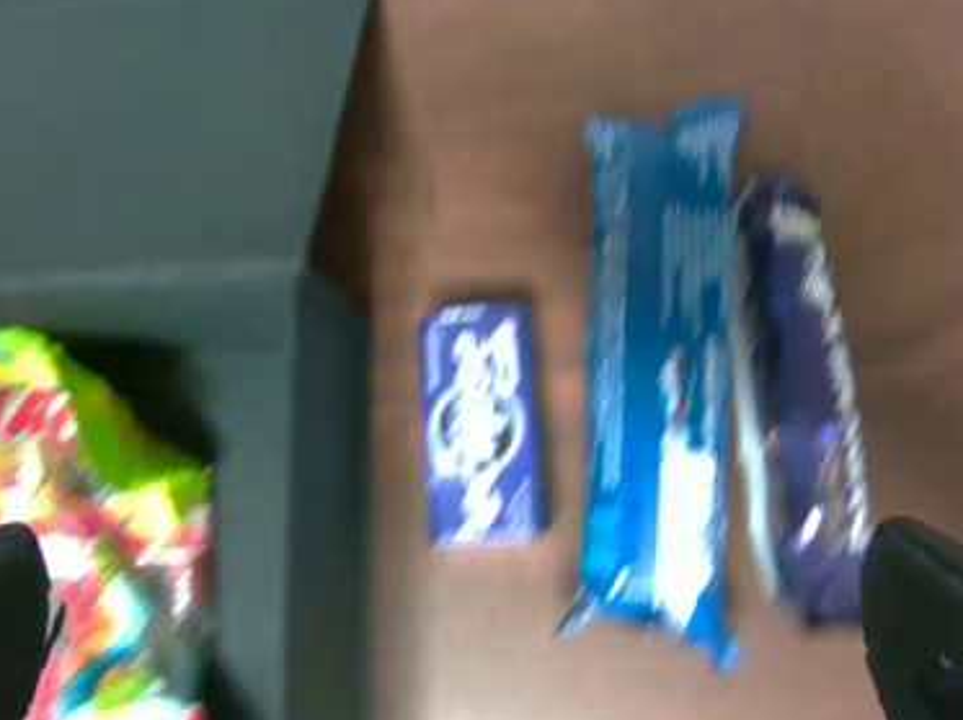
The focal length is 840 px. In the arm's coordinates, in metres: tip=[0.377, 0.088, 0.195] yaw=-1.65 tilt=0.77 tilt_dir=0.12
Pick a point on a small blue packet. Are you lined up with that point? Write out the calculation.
Small blue packet: pixel (481, 416)
Spot straight below the gripper: (552, 572)
Error right in the picture ≈ -0.021 m
Error up in the picture ≈ 0.050 m
Picture right, in the arm's axes = (cos(yaw), sin(yaw)) = (cos(-1.65), sin(-1.65)) = (-0.079, -0.997)
Picture up, in the arm's axes = (-sin(yaw), cos(yaw)) = (0.997, -0.079)
Move = error right × picture right + error up × picture up = -0.021 × (-0.079, -0.997) + 0.050 × (0.997, -0.079) = (0.052, 0.017) m
New position = tip + move = (0.377, 0.088) + (0.052, 0.017) = (0.429, 0.105) m
Length of the move = √(0.052² + 0.017²) = 0.055 m
Lined up (within 0.02 m)? 0.055 ≥ 0.02, so no
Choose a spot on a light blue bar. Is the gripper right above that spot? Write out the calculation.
Light blue bar: pixel (672, 390)
Spot straight below the gripper: (552, 572)
Error right in the picture ≈ 0.041 m
Error up in the picture ≈ 0.053 m
Picture right, in the arm's axes = (cos(yaw), sin(yaw)) = (cos(-1.65), sin(-1.65)) = (-0.079, -0.997)
Picture up, in the arm's axes = (-sin(yaw), cos(yaw)) = (0.997, -0.079)
Move = error right × picture right + error up × picture up = 0.041 × (-0.079, -0.997) + 0.053 × (0.997, -0.079) = (0.050, -0.045) m
New position = tip + move = (0.377, 0.088) + (0.050, -0.045) = (0.427, 0.043) m
Length of the move = √(0.050² + (-0.045)²) = 0.067 m
Lined up (within 0.02 m)? 0.067 ≥ 0.02, so no
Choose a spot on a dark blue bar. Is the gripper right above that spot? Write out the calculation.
Dark blue bar: pixel (804, 403)
Spot straight below the gripper: (552, 572)
Error right in the picture ≈ 0.082 m
Error up in the picture ≈ 0.052 m
Picture right, in the arm's axes = (cos(yaw), sin(yaw)) = (cos(-1.65), sin(-1.65)) = (-0.079, -0.997)
Picture up, in the arm's axes = (-sin(yaw), cos(yaw)) = (0.997, -0.079)
Move = error right × picture right + error up × picture up = 0.082 × (-0.079, -0.997) + 0.052 × (0.997, -0.079) = (0.045, -0.086) m
New position = tip + move = (0.377, 0.088) + (0.045, -0.086) = (0.422, 0.002) m
Length of the move = √(0.045² + (-0.086)²) = 0.097 m
Lined up (within 0.02 m)? 0.097 ≥ 0.02, so no
